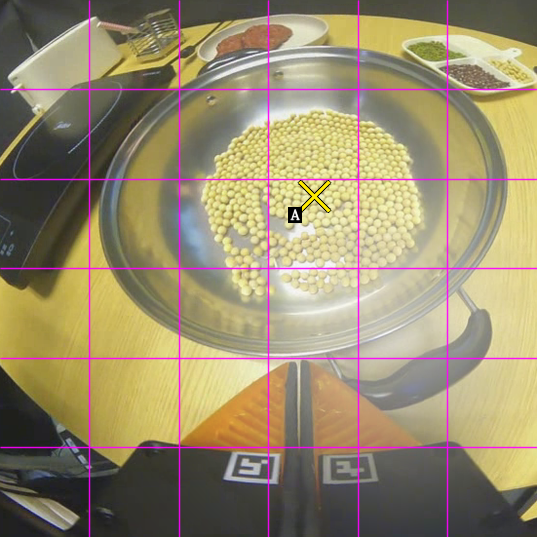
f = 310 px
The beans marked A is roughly one hundred fifty-eight millimetres across.
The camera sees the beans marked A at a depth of two hundred twenty-eight millimetres.
